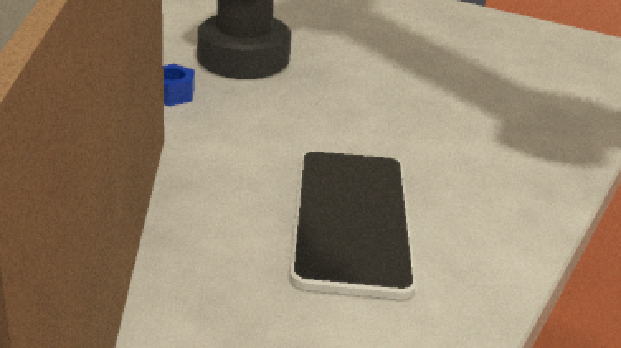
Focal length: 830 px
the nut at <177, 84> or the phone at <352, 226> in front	The phone.
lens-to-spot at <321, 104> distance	28.4 inches.
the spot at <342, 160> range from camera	24.6 inches.
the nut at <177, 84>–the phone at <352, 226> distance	8.9 inches.
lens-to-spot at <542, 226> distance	23.1 inches.
